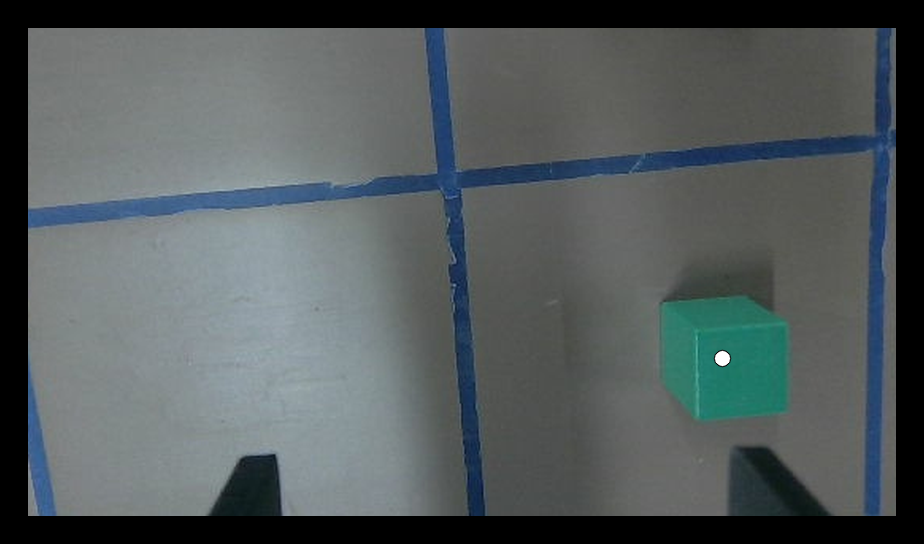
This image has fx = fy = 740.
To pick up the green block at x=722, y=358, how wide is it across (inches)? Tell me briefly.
From the image, the width of the green block at x=722, y=358 is estimated at 2.6 inches.

